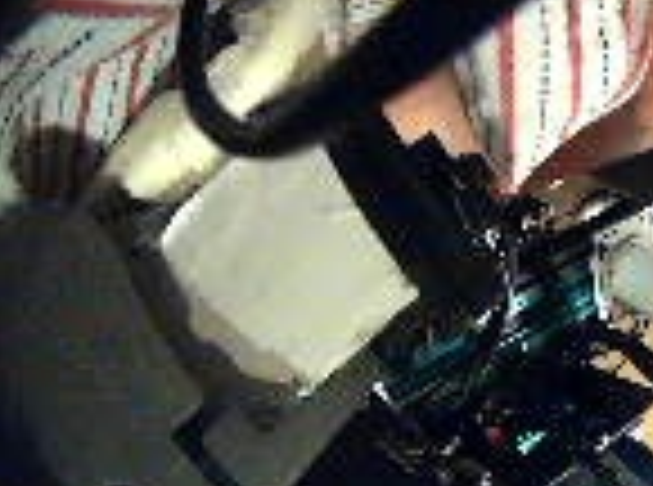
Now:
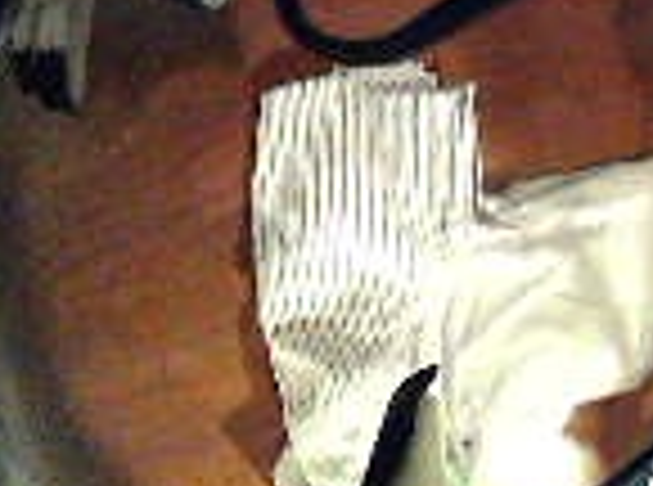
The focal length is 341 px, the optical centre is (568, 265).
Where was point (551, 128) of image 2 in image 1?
out of view
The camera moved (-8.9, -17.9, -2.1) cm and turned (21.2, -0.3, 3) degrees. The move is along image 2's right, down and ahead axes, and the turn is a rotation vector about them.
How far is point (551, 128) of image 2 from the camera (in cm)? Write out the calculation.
Same point in image 1: out of view, so can't triangulate
Depth ≈ 24.7 cm
